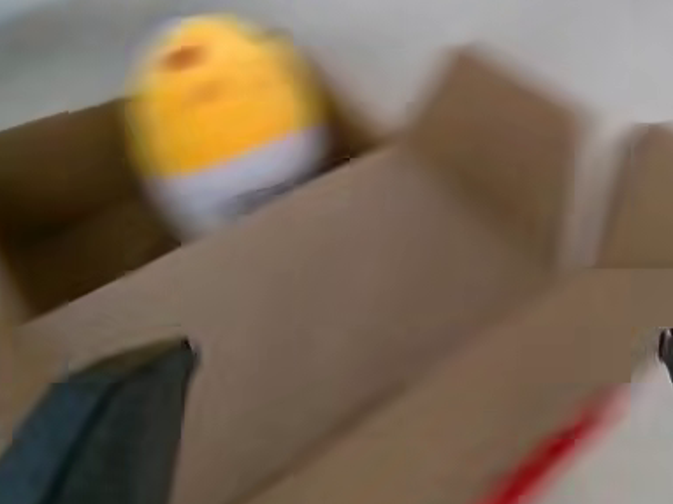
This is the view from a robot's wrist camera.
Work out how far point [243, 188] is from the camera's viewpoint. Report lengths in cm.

26.1

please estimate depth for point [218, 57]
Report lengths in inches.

10.2

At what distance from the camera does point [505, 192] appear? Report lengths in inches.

9.8

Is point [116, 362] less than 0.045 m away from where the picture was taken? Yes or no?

No

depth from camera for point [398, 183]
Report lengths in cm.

25.7

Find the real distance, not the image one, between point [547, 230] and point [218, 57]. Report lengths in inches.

5.2

